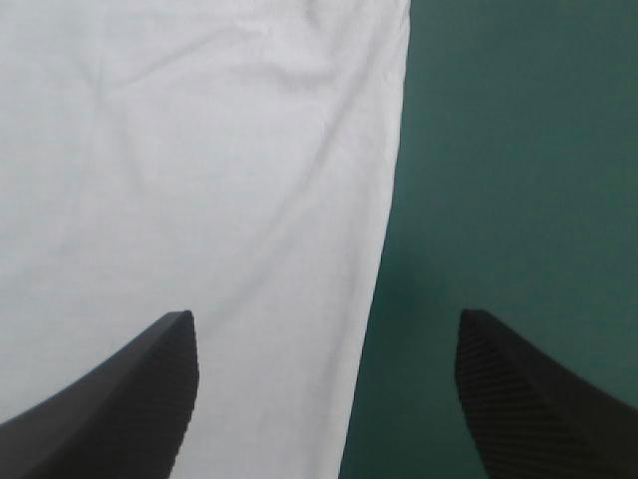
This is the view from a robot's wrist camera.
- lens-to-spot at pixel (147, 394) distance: 9 centimeters
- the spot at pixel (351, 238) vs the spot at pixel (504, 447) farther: the spot at pixel (351, 238)
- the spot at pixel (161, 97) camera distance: 25 centimeters
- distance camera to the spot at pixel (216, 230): 25 centimeters
